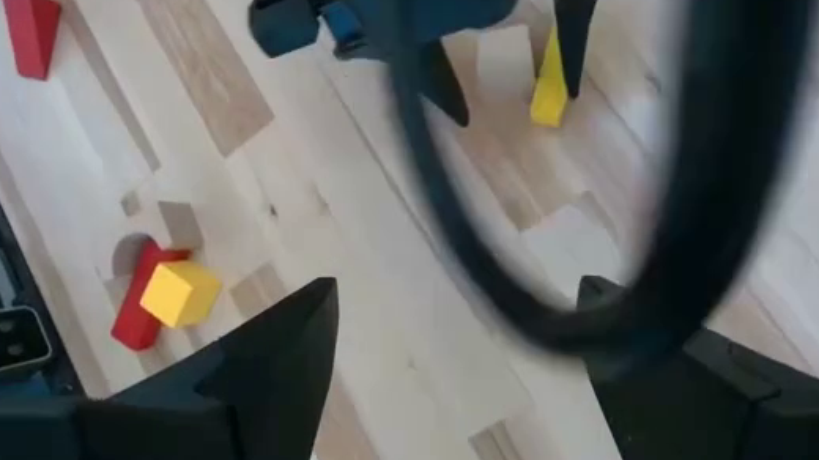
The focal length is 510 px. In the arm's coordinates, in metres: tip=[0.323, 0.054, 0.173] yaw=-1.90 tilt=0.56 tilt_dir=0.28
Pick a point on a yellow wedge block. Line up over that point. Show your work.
Yellow wedge block: pixel (181, 289)
Where the gripper would land: (544, 277)
Gap right in the image: about -0.208 m
Gap up in the image: about -0.009 m
Image right, in the arm's axes = (cos(yaw), sin(yaw)) = (cos(-1.90), sin(-1.90)) = (-0.323, -0.946)
Image up, in the arm's axes = (-sin(yaw), cos(yaw)) = (0.946, -0.323)
Move = gap right * image right + gap up * image up = -0.208 * (-0.323, -0.946) + (-0.009) * (0.946, -0.323) = (0.059, 0.200) m
Target = tip + move = (0.323, 0.054) + (0.059, 0.200) = (0.382, 0.254) m
Distance to move = sqrt(0.059^2 + 0.200^2) = 0.209 m
Lined up before moving (within 0.02 m)? 0.209 >= 0.02, so no
